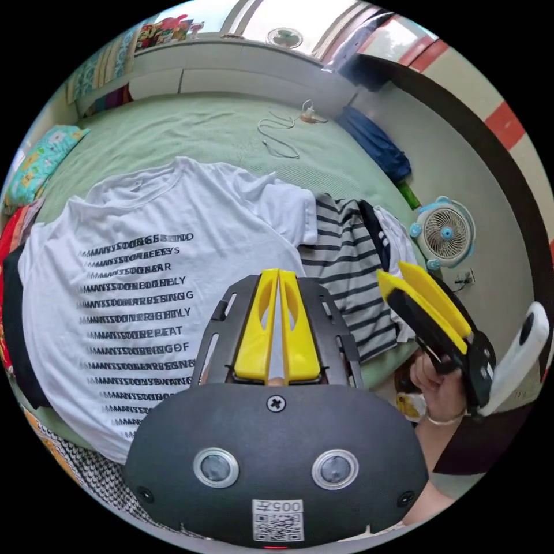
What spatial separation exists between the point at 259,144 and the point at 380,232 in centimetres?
52.5

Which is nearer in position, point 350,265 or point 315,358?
point 315,358

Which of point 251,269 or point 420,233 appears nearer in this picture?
point 251,269

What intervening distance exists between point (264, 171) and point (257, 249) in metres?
0.280

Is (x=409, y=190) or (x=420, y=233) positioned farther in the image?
(x=409, y=190)

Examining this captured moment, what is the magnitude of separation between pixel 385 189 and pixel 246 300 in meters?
1.000

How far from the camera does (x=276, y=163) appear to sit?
445 millimetres

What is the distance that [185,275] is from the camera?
10.50 inches

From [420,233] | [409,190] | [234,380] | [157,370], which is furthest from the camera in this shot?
[409,190]

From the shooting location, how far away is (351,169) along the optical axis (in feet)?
2.055

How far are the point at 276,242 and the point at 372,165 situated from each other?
103.4 cm

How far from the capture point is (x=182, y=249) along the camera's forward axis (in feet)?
0.896

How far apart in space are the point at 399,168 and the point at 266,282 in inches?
53.14

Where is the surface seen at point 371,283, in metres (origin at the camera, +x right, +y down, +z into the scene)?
(0.218, 0.008, 0.350)

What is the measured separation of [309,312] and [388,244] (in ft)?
1.359

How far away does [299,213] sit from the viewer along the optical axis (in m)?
0.321

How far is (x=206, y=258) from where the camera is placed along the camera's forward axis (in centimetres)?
28.6

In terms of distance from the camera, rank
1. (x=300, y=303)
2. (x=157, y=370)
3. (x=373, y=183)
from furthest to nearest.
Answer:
(x=373, y=183), (x=157, y=370), (x=300, y=303)

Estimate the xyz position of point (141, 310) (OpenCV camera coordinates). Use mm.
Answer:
(-238, 53, 216)

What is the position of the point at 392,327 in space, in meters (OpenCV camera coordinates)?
(0.274, 0.115, 0.327)

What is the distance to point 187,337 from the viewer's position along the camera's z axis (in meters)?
0.239

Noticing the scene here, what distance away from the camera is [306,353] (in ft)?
0.228

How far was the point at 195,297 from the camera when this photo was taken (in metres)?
0.263
